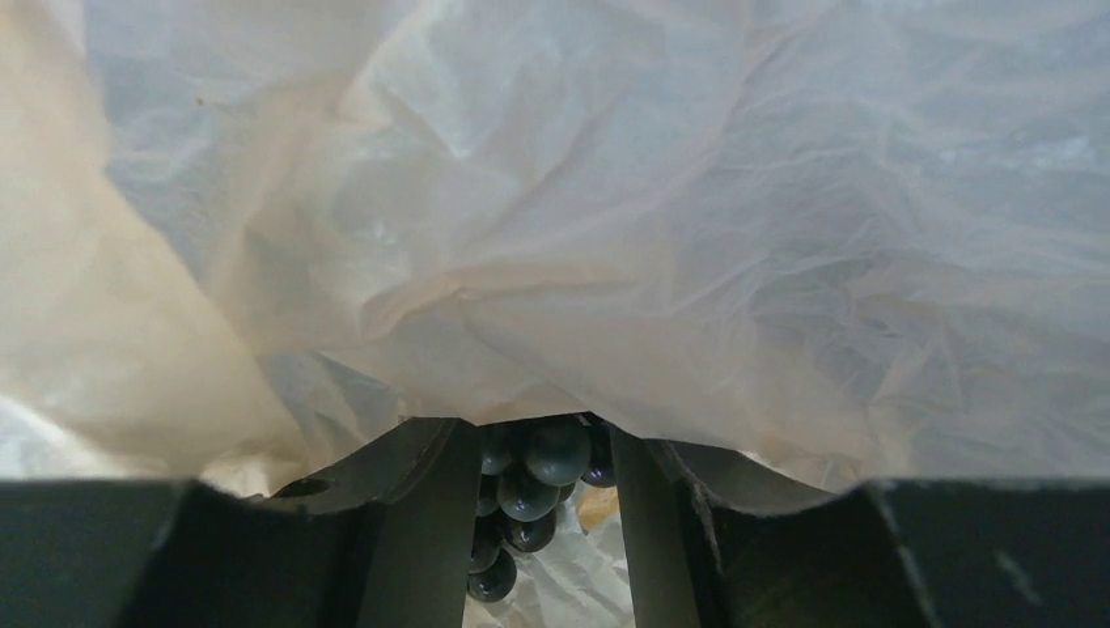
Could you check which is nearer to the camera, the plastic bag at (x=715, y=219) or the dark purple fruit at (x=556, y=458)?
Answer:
The plastic bag.
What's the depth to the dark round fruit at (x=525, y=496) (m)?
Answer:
0.155 m.
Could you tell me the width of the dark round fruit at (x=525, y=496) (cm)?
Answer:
1.6 cm.
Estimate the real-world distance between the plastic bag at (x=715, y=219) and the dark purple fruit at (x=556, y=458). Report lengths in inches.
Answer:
2.9 in.
